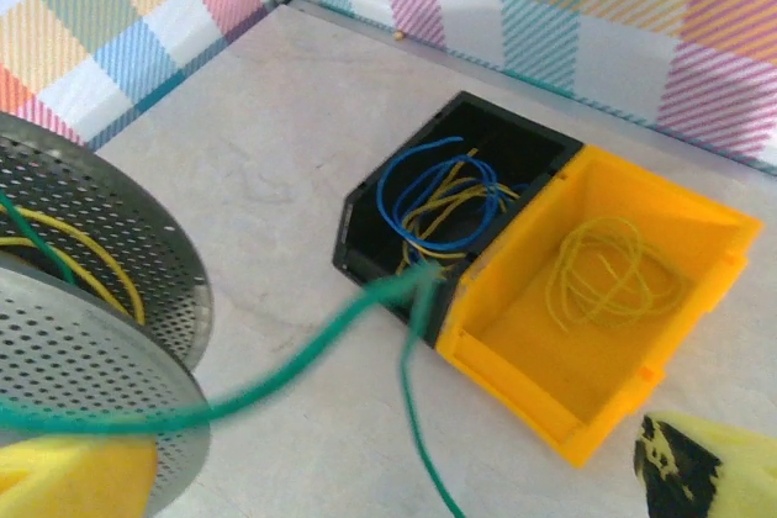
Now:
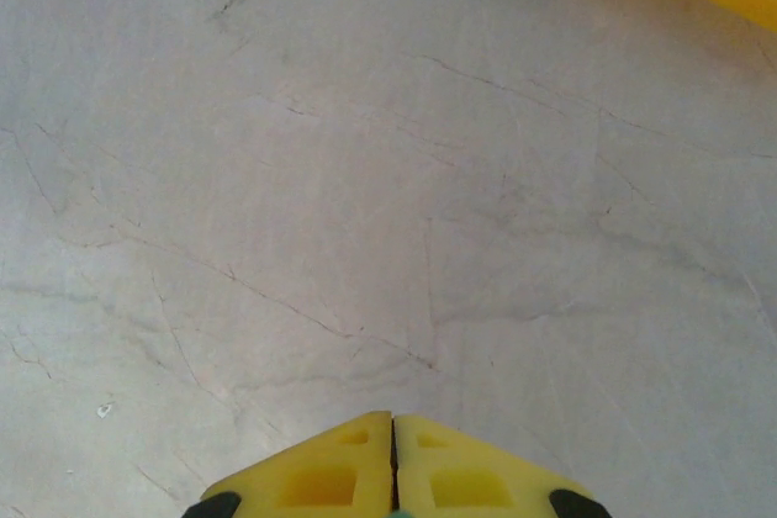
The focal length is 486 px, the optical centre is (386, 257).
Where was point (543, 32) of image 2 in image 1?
[446, 402]
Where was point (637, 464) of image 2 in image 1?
out of view
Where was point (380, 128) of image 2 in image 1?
[353, 440]
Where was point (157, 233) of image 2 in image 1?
[210, 480]
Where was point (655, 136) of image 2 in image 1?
[496, 474]
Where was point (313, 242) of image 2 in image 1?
[304, 504]
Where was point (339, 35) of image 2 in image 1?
[340, 378]
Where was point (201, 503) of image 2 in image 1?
on the gripper
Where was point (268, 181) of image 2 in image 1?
[284, 459]
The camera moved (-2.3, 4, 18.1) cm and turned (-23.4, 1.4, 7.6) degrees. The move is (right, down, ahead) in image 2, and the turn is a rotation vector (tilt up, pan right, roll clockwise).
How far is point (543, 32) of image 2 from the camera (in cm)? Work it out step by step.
Match in image 1: (446, 402)
Lens distortion: small
With the camera's turn undone = (446, 402) rotated by (23.4, -1.4, -7.6) degrees = (437, 192)
Shift in y = 192 − 32 = 160 px
Pixels from centre = 192 − 257 = -65 px
Depth = (focal length × move down − pixels from centre × move ahead) ÷ shift = (486 × 4 − (-65) × 18.1) ÷ 160 = (1944 − (-1176.5)) ÷ 160 = 3120.5 ÷ 160 = 19.5 cm
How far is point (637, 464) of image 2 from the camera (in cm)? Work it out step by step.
Match in image 1: out of view, so can't triangulate
Depth by eye ≈ 16.6 cm
